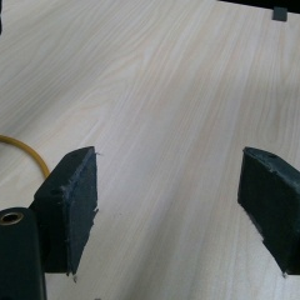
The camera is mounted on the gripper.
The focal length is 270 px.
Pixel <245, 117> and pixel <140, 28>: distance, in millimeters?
Straight line: 213 mm.
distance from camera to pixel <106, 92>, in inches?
Depth: 11.3 in.
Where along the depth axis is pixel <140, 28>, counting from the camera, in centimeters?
The camera is 38.6 cm from pixel <140, 28>.
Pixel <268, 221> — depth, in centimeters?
I'd estimate 8.8 cm.
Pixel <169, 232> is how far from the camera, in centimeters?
Its depth is about 18.7 cm.
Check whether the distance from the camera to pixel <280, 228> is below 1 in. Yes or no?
no
